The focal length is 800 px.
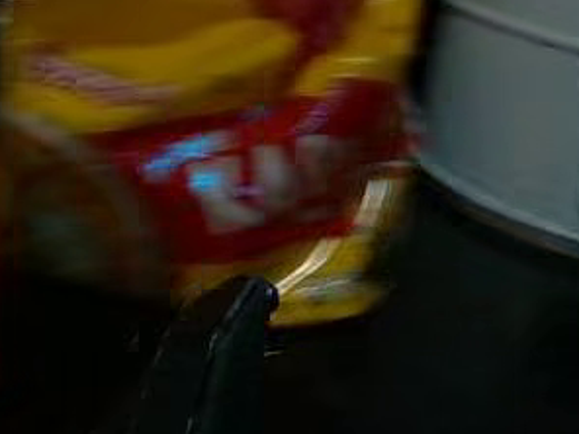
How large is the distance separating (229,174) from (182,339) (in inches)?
7.66

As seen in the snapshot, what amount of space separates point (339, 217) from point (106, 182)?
8.8 cm

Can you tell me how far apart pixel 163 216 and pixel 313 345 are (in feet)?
0.276

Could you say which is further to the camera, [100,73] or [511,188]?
[511,188]

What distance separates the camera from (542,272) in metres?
0.449

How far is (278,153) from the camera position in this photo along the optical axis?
0.944 feet

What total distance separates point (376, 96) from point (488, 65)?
6.60 inches

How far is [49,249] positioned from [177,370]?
0.222 metres

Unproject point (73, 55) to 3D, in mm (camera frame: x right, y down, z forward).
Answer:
(-74, -56, 286)

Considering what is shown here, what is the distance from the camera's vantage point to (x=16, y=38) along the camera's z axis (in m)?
0.290

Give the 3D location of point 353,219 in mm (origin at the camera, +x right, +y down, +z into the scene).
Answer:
(25, 1, 315)

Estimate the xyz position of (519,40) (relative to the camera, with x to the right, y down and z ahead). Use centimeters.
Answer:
(12.6, -9.7, 42.3)

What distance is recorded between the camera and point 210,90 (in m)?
0.287

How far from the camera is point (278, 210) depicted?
293 millimetres

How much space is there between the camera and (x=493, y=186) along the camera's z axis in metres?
0.454

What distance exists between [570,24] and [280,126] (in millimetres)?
201

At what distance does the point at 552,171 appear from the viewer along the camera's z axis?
1.410 feet

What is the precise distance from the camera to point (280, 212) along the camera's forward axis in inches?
11.56

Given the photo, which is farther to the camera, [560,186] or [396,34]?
[560,186]

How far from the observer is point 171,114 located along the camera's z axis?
0.282 meters

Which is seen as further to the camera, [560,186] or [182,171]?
[560,186]
